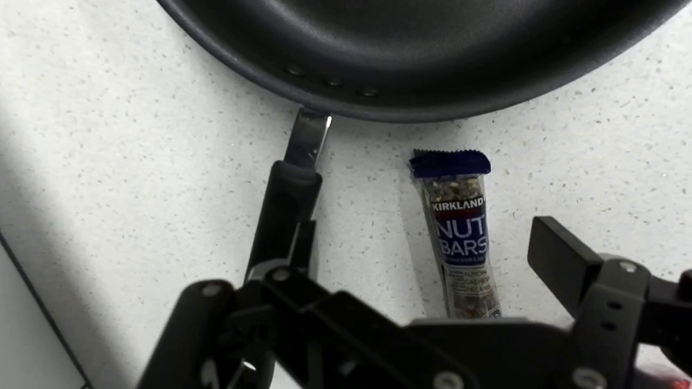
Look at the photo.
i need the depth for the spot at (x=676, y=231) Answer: 9.3 inches
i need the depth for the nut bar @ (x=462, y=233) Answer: 9.5 inches
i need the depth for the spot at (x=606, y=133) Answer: 8.8 inches
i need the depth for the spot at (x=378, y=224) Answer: 10.8 inches
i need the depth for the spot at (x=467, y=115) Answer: 6.9 inches
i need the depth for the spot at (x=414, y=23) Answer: 8.3 inches
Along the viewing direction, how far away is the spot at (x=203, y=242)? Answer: 12.3 inches
